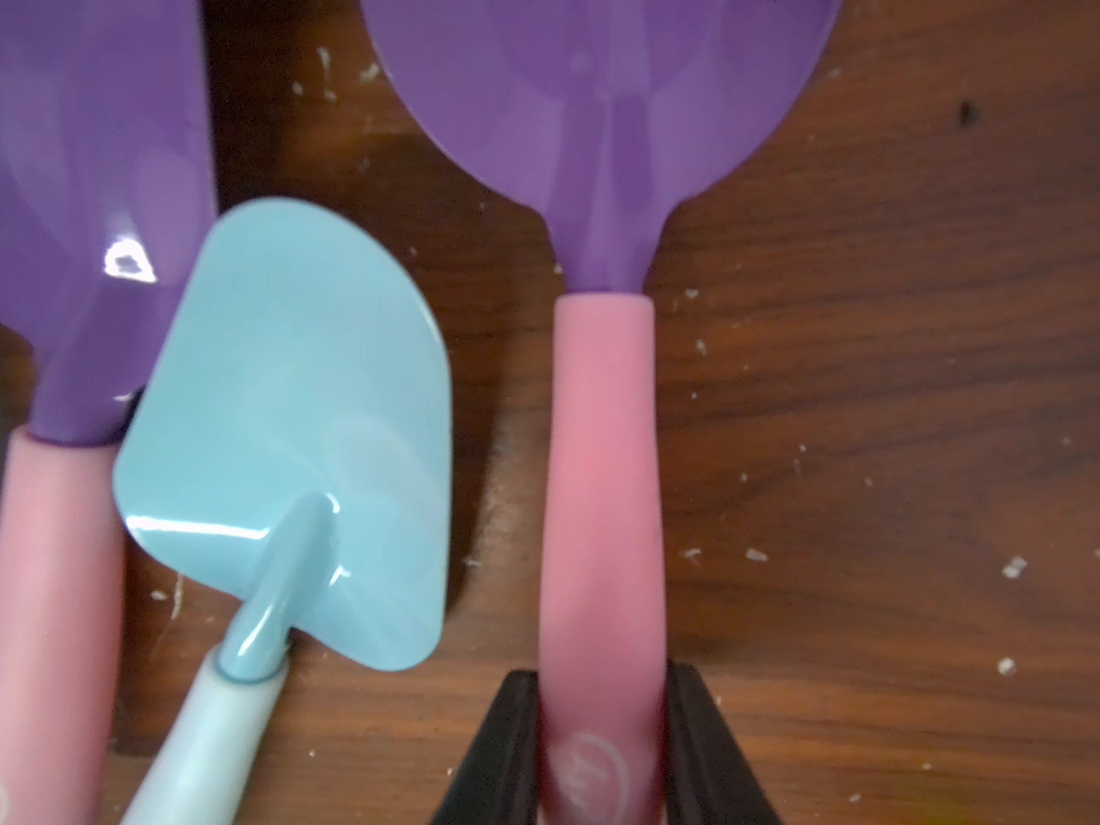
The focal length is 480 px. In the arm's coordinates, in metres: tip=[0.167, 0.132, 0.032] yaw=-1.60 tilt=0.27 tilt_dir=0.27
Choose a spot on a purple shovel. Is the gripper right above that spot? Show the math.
Purple shovel: pixel (51, 166)
Going straight down, the gripper lands at: (605, 702)
Offset right in the picture ≈ -0.103 m
Offset up in the picture ≈ 0.094 m
Picture right, in the arm's axes = (cos(yaw), sin(yaw)) = (cos(-1.60), sin(-1.60)) = (-0.029, -1.000)
Picture up, in the arm's axes = (-sin(yaw), cos(yaw)) = (1.000, -0.029)
Move = offset right × picture right + offset up × picture up = -0.103 × (-0.029, -1.000) + 0.094 × (1.000, -0.029) = (0.097, 0.100) m
New position = tip + move = (0.167, 0.132) + (0.097, 0.100) = (0.264, 0.232) m
Distance to move = √(0.097² + 0.100²) = 0.139 m
Lined up (within 0.02 m)? 0.139 ≥ 0.02, so no
